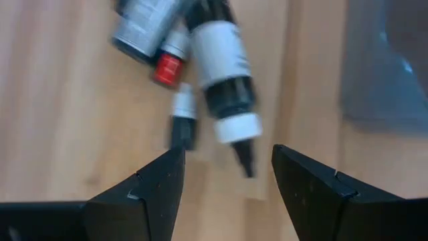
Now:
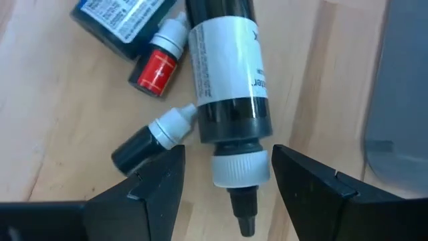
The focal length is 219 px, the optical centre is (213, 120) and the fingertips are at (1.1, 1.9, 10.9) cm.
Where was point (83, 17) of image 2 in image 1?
[119, 44]
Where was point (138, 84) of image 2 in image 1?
[156, 80]
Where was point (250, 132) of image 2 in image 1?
[240, 100]
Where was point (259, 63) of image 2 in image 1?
[239, 51]
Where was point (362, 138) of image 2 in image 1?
[339, 96]
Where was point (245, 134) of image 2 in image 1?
[236, 102]
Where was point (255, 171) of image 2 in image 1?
[247, 127]
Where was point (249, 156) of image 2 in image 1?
[241, 118]
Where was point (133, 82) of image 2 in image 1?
[153, 79]
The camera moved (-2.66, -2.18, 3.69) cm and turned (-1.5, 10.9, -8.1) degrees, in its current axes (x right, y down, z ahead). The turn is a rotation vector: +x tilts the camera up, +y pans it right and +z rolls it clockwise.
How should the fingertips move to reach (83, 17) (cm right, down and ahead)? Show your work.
Same point in image 1: (119, 44)
Lens distortion: small
Corrected for the turn = (119, 44) rotated by (1.5, -10.9, 8.1) degrees = (77, 12)
Disparity in x = 77 - 83 = -6 px, too small to triangulate
Estimated depth ≈ 9.9 cm
Right of the camera = (x - centre x) × depth / focal length = (83 - 213) × 9.9 / 219 = -5.9 cm
Down from the camera = (y - centre y) × depth / focal length = (17 - 120) × 9.9 / 219 = -4.7 cm
Offset = (right, down, depth) - fingertips = (-5.9, -4.7, 9.9) - (1.1, 1.9, 10.9) = (-7.0, -6.6, -1.0) cm
Between the fingers? no
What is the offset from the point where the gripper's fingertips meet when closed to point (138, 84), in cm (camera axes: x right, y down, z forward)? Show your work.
Same point in image 1: (156, 80)
Lens distortion: small
Corrected for the turn = (156, 80) rotated by (1.5, -10.9, 8.1) degrees = (116, 60)
Disparity in y = 60 - 84 = -24 px
Pixels from centre = 60 - 120 = -60 px
Depth = (focal length × move down - pixels from centre × move ahead) / disparity = (219 × (-2.18) - (-60) × 3.69) / (-24) = (-477.42 - (-221.4)) / (-24) = -256.02 / (-24) = 10.7 cm
Right of the camera = (x - centre x) × depth / focal length = (138 - 213) × 10.7 / 219 = -3.7 cm
Down from the camera = (y - centre y) × depth / focal length = (84 - 120) × 10.7 / 219 = -1.8 cm
Offset = (right, down, depth) - fingertips = (-3.7, -1.8, 10.7) - (1.1, 1.9, 10.9) = (-4.8, -3.7, -0.2) cm
Between the fingers? no
